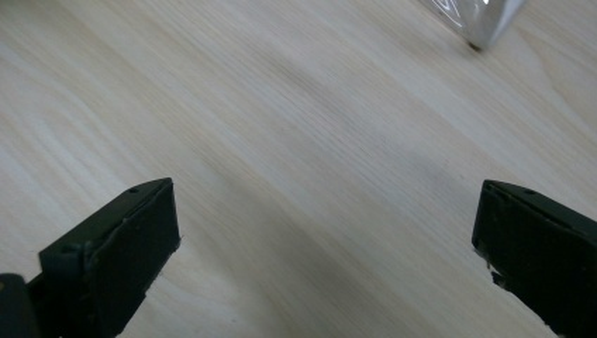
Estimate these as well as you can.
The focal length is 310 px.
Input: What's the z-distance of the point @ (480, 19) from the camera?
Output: ~16.2cm.
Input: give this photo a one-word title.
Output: tabletop
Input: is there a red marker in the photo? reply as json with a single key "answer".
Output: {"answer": "no"}
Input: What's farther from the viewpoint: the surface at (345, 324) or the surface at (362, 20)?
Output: The surface at (362, 20).
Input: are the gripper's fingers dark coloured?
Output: yes, they're black
